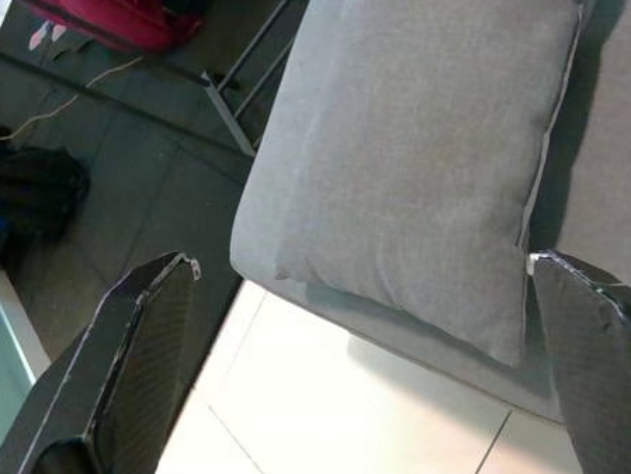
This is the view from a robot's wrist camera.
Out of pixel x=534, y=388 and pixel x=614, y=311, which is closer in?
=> pixel x=614, y=311
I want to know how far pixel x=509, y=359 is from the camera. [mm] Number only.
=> 470
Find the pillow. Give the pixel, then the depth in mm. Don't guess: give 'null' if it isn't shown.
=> x=460, y=114, 490 millimeters
